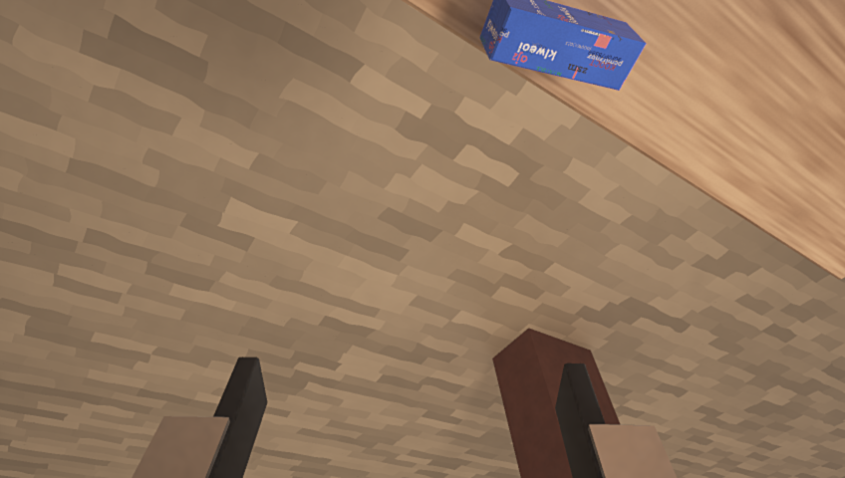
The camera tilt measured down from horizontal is 46 deg.
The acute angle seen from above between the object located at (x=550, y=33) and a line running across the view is 16 deg.
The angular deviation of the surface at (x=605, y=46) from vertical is 90 deg.
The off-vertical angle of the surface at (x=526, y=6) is 0 deg.
